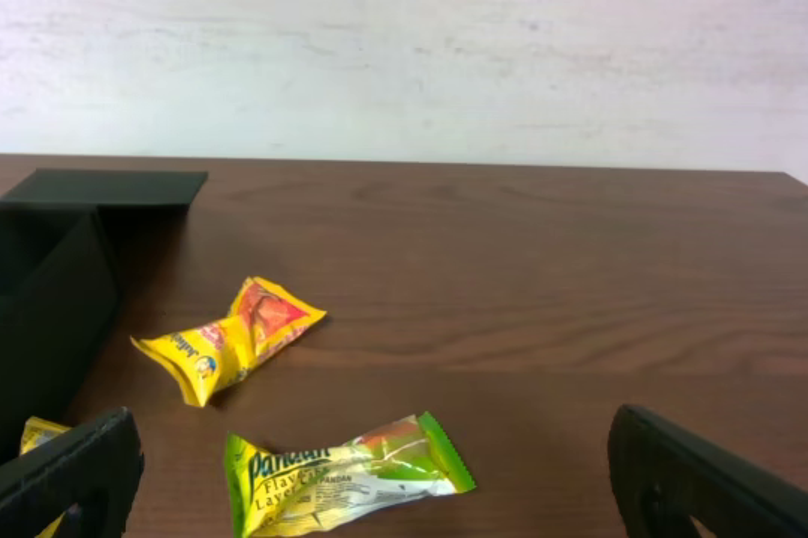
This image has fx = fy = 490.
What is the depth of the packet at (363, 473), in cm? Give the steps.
Physical size ≈ 11.6 cm
Edges: (229, 488), (462, 463)
Size in the image = √((462 − 229)² + (488 − 463)²) = 234 px
Distance = focal length × physical size ÷ size in the image = 490 × 11.6 ÷ 234 = 24.3 cm
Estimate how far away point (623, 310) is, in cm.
38.3
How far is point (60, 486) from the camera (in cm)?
7.4
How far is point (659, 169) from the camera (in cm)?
61.2
